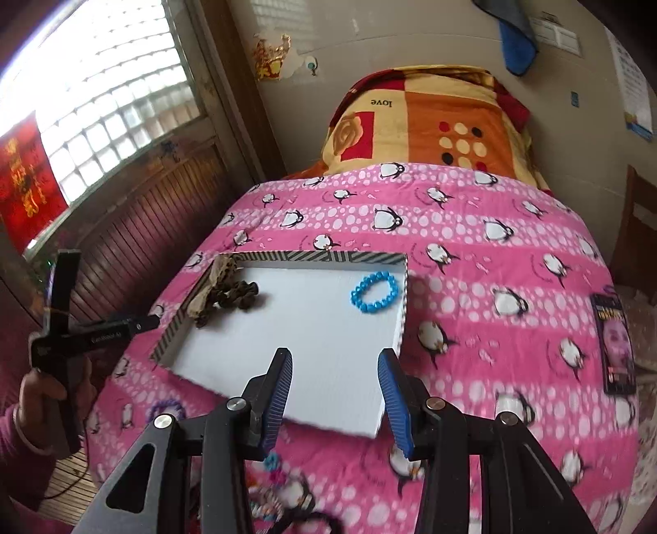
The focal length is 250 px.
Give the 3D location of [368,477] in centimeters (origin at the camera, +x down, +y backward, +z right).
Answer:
(17.3, -18.8, 3.5)

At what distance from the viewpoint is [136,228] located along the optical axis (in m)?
0.475

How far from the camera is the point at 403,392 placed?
0.274 feet

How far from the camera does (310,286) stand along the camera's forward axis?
36.7 cm

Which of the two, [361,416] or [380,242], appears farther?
[380,242]

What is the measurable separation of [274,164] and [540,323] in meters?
0.934

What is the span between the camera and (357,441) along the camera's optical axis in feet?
0.704

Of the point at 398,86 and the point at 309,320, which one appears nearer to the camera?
the point at 309,320

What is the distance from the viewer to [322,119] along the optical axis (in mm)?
703

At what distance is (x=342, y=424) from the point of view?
0.229m

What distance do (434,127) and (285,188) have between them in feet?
1.298

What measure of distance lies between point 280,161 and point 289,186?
375 millimetres

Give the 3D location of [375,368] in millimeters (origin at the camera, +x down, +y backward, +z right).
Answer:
(83, -263, 49)

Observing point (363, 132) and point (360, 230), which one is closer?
point (360, 230)

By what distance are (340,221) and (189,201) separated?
18.48 inches

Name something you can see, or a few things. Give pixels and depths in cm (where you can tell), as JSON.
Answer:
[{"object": "blue bracelet", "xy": [375, 293]}, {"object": "pink quilt", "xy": [493, 254], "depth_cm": 32.2}, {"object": "phone", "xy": [615, 349]}]

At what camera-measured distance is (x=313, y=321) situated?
1.064 feet

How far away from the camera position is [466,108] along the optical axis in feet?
1.416
